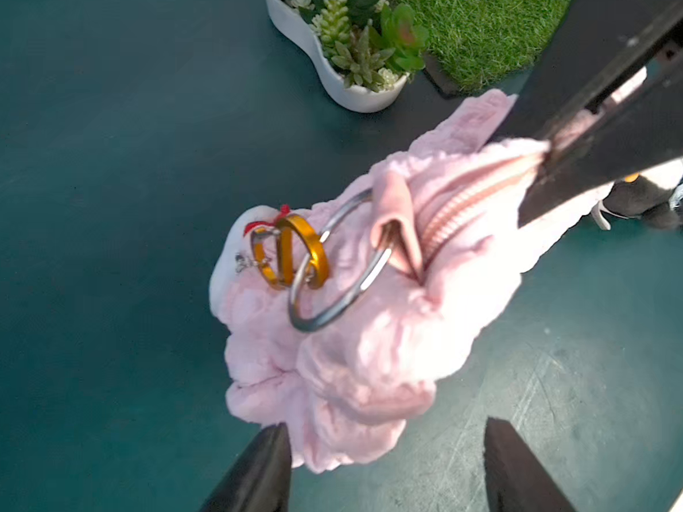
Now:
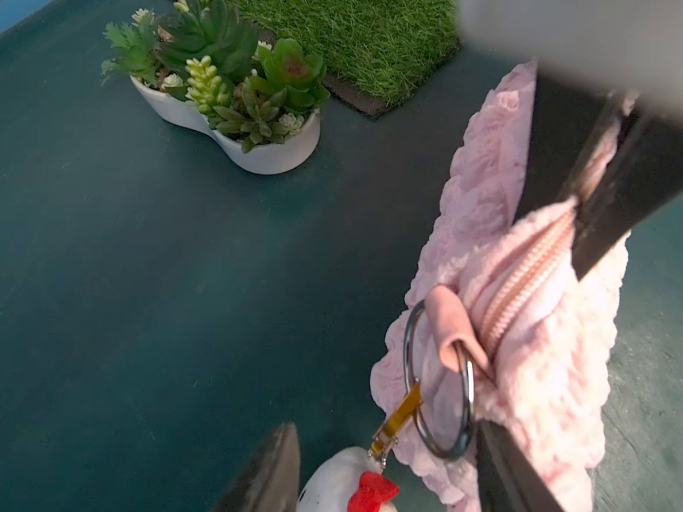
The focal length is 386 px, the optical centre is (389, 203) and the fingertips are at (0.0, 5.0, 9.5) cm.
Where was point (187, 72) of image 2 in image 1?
[323, 2]
